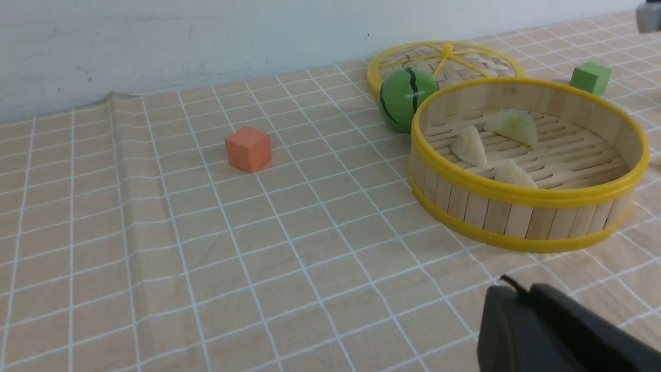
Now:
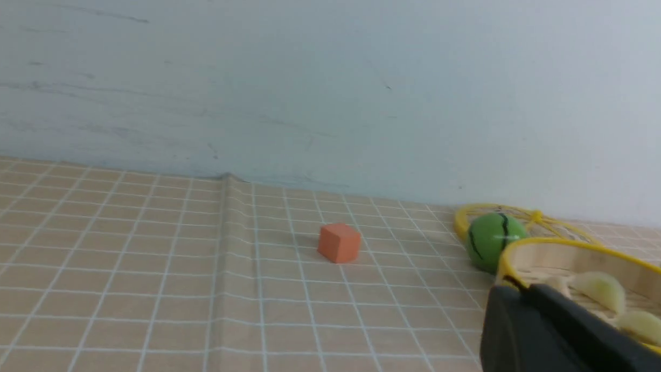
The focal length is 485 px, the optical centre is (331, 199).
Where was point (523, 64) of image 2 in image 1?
out of view
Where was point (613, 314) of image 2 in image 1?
[527, 148]
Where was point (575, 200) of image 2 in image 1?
[489, 14]
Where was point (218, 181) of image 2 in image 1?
[103, 105]
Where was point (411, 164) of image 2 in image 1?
[309, 25]
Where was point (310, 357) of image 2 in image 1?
[241, 292]
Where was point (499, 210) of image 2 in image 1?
[413, 50]
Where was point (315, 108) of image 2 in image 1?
out of view
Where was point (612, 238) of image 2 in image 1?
[530, 46]
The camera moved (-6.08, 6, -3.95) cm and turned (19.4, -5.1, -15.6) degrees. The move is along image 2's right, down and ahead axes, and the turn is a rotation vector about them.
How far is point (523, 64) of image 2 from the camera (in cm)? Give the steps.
Match in image 1: out of view, so can't triangulate
Depth by eye ~ 75.0 cm
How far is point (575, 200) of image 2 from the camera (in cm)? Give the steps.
Match in image 1: (489, 14)
Lens distortion: small
With the camera's turn undone = (489, 14) rotated by (-19.4, 5.1, 15.6) degrees = (550, 235)
Shift in y = 235 - 200 = 35 px
Pixels from centre = 235 - 199 = 36 px
Depth = (focal length * move down - pixels from centre * move ahead) / shift = (485 * 6 - 36 * (-3.95)) / 35 = (2910 - (-142.2)) / 35 = 3052.2 / 35 = 87.2 cm
